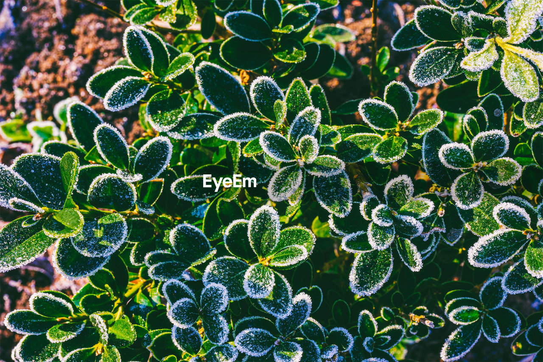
Now find how far the rosette of leaves at (386, 236) is from the frosted leaf at (496, 248). [inches] Return JSON.
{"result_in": 1.6}
What depth would a depth sensor at the camera report for the rosette of leaves at (386, 236)? [inches] Return JSON.
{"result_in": 6.4}
Please report the distance between the lens and the frosted leaf at (496, 248). [inches] Return JSON.
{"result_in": 6.5}
What distance separates the spot at pixel (146, 158) from the spot at pixel (172, 282)? [inches] Return JSON.
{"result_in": 2.0}
How far is the spot at pixel (63, 250) located from the spot at pixel (424, 205)? [inches] Return JSON.
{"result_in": 5.4}
